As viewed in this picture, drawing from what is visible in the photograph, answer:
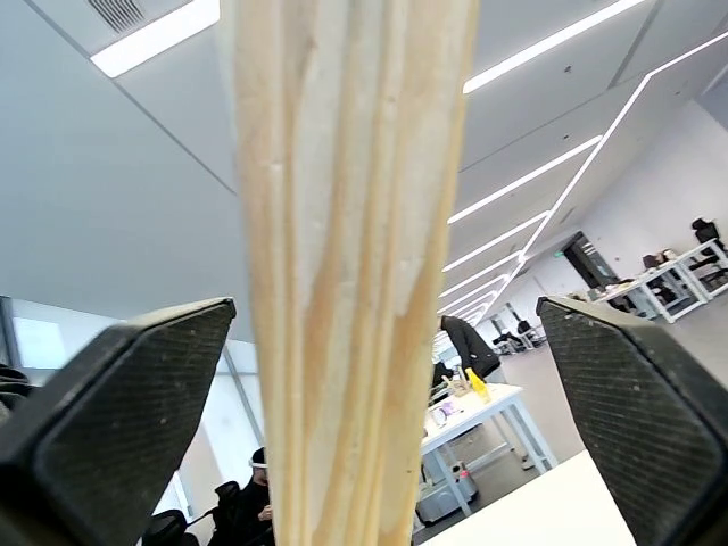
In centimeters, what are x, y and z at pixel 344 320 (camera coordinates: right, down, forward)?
(-0.8, 0.8, 8.1)

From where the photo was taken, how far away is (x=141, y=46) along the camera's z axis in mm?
1340

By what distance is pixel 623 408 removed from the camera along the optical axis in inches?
2.74

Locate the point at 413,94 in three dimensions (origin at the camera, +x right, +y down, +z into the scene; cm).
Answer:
(0.7, -4.0, 7.2)

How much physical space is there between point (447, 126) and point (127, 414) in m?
0.086

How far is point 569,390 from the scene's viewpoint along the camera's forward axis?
0.092 m

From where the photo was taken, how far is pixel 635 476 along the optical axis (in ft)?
0.223

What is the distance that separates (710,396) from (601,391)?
2.2 cm

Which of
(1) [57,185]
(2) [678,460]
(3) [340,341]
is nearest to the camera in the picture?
(2) [678,460]

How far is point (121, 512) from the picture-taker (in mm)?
66

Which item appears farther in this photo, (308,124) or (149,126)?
(149,126)

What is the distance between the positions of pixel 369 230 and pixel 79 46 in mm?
1891

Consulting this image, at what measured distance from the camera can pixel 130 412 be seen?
6.6cm

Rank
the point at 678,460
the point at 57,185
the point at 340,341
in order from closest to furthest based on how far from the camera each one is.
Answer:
the point at 678,460, the point at 340,341, the point at 57,185

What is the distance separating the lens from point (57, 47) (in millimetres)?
1251

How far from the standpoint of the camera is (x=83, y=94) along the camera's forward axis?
1424 millimetres

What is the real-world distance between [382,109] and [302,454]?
80 millimetres

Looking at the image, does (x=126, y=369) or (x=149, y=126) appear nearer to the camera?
(x=126, y=369)

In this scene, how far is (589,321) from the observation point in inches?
3.09

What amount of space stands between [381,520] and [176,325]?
68 millimetres

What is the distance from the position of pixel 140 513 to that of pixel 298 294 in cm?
5.5

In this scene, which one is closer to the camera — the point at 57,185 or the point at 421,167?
the point at 421,167

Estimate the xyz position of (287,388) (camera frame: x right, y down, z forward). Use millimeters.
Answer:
(-22, 24, 81)
